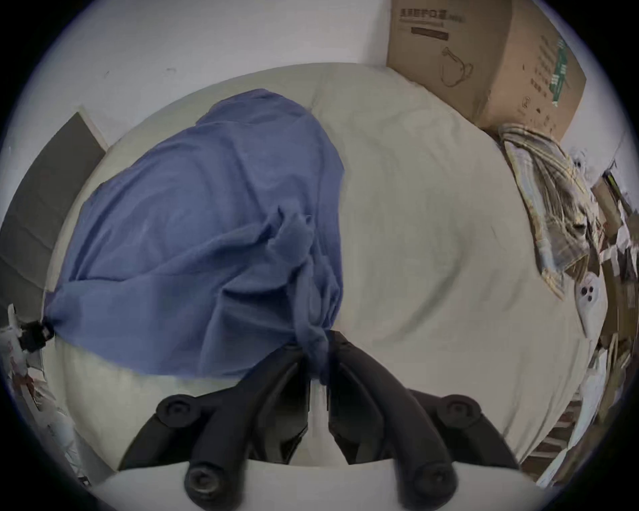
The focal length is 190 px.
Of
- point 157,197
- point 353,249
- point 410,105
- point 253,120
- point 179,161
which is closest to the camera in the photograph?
point 353,249

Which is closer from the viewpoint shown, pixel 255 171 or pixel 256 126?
pixel 255 171

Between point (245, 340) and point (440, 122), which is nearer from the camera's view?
point (245, 340)

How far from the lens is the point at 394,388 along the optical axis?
56mm

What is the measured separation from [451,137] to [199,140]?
40.0 centimetres

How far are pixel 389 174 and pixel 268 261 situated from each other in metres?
0.148

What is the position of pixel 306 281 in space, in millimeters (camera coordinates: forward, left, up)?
(130, 9, -18)

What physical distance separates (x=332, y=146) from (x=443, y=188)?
0.437 ft

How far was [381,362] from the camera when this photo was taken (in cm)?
10.8

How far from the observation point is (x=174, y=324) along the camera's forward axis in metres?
0.123

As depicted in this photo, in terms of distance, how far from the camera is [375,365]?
0.071m

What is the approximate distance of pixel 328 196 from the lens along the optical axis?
0.164m

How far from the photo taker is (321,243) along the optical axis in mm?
146

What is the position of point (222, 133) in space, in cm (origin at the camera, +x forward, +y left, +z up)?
(21.6, 14.1, 17.7)

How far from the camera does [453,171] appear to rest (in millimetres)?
187

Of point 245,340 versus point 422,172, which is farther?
point 422,172

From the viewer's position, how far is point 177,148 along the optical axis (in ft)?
0.711

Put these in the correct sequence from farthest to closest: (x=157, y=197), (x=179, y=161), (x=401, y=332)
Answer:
(x=179, y=161)
(x=157, y=197)
(x=401, y=332)

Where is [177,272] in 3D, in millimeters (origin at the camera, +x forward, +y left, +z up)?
(136, 123, -14)

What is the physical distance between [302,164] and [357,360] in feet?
0.592

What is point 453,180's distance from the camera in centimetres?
17.9

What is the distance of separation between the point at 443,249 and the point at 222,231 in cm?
19.4

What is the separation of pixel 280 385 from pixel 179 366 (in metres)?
0.115
